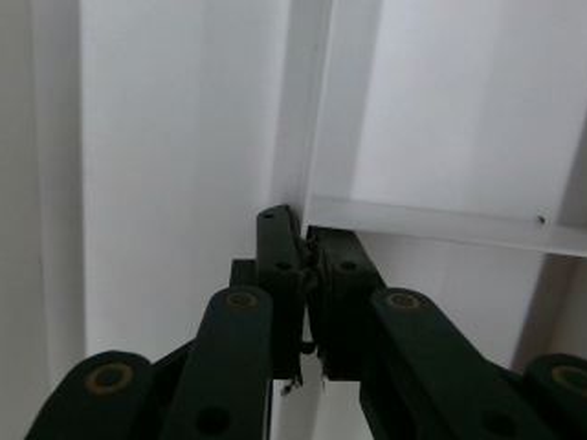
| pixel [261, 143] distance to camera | 5.6 inches |
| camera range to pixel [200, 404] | 2.0 inches |
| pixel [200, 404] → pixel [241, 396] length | 0.2 inches |
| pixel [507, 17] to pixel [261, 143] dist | 3.5 inches |
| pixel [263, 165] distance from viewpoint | 5.7 inches |
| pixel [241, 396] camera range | 2.1 inches |
